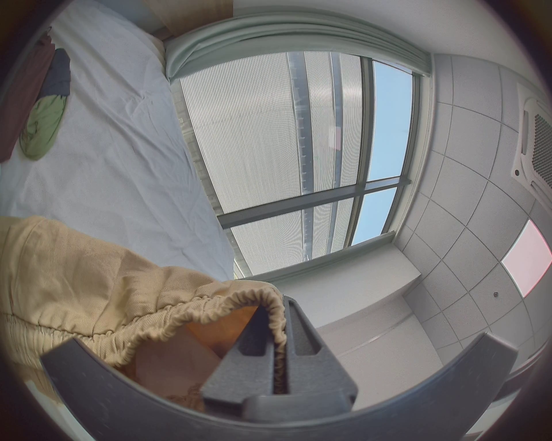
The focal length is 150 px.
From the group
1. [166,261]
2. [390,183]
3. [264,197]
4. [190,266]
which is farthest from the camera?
[390,183]

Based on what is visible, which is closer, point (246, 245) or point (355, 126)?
point (355, 126)

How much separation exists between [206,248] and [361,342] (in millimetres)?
2596

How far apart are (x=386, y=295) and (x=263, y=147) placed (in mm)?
2396

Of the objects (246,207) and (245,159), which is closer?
(245,159)

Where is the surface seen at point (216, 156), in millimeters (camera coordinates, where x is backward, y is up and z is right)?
(-1123, 535, -487)

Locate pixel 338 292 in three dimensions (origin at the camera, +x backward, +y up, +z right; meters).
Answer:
(-1.813, -0.974, 0.852)

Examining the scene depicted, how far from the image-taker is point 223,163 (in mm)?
1174

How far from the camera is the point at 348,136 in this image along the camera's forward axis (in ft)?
4.18

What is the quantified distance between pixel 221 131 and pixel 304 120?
2.257 feet

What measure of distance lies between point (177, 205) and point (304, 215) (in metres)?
1.26

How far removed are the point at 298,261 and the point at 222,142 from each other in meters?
1.77

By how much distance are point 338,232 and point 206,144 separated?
1886 millimetres

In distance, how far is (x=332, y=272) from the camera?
2.04m

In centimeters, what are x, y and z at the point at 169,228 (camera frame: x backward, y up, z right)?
(-55.6, -3.1, -45.6)

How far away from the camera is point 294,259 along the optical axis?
2.05 m

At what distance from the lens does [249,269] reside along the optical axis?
6.363 feet

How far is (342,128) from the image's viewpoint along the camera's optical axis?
120.8 cm

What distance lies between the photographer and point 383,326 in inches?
70.33

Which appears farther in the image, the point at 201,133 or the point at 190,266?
the point at 201,133

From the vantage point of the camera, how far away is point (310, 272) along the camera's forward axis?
2.08 metres

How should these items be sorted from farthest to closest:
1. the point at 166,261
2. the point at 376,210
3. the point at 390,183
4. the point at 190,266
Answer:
the point at 376,210 > the point at 390,183 > the point at 190,266 > the point at 166,261

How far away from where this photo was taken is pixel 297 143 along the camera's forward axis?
48.18 inches
